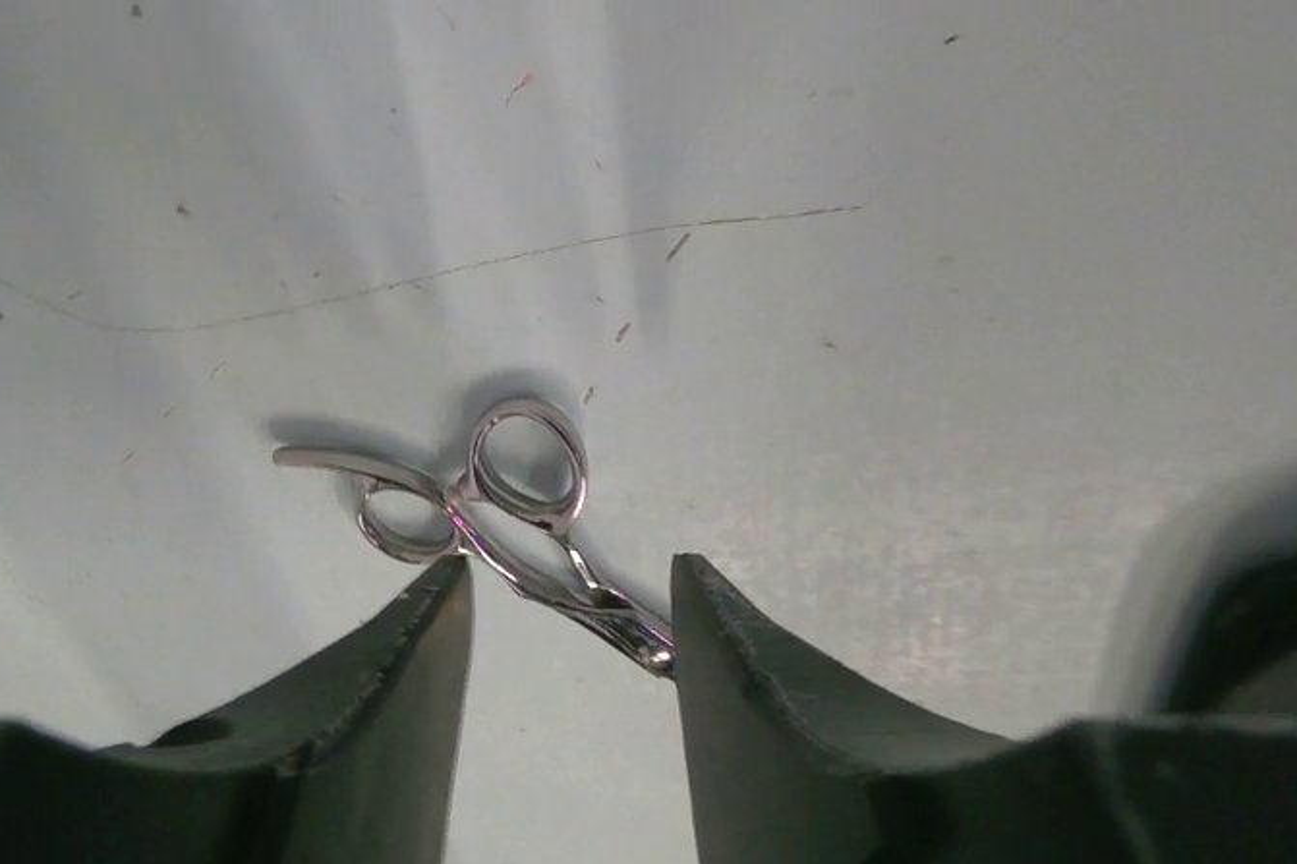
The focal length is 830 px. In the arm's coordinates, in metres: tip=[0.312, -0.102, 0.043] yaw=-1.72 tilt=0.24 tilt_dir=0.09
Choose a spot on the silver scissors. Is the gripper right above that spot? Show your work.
Silver scissors: pixel (586, 598)
Where the gripper would land: (579, 460)
Error right in the image ≈ 0.001 m
Error up in the image ≈ -0.043 m
Image right, in the arm's axes = (cos(yaw), sin(yaw)) = (cos(-1.72), sin(-1.72)) = (-0.149, -0.989)
Image up, in the arm's axes = (-sin(yaw), cos(yaw)) = (0.989, -0.149)
Move = error right · image right + error up · image up = 0.001 · (-0.149, -0.989) + (-0.043) · (0.989, -0.149) = (-0.043, 0.005) m
Target = tip + move = (0.312, -0.102) + (-0.043, 0.005) = (0.269, -0.097) m
Length of the move = √((-0.043)² + 0.005²) = 0.043 m
Lined up (within 0.02 m)? 0.043 ≥ 0.02, so no
